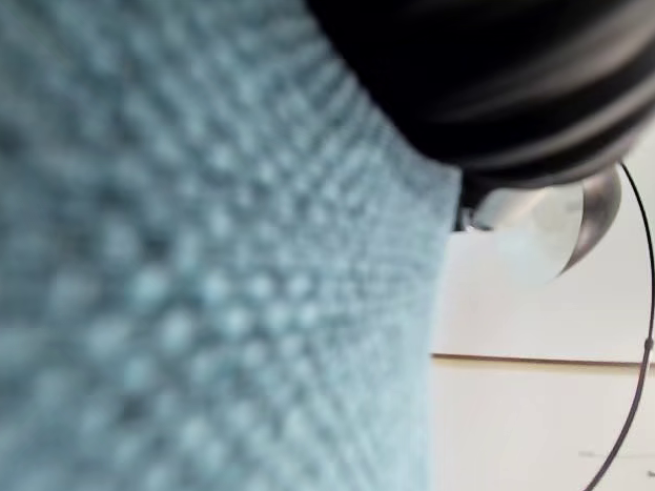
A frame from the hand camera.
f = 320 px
distance from camera to pixel <120, 297>:
0.052 metres
range pixel <120, 297> to pixel <57, 390>:
0.015 metres
measured depth of pixel <89, 110>:
0.052 metres
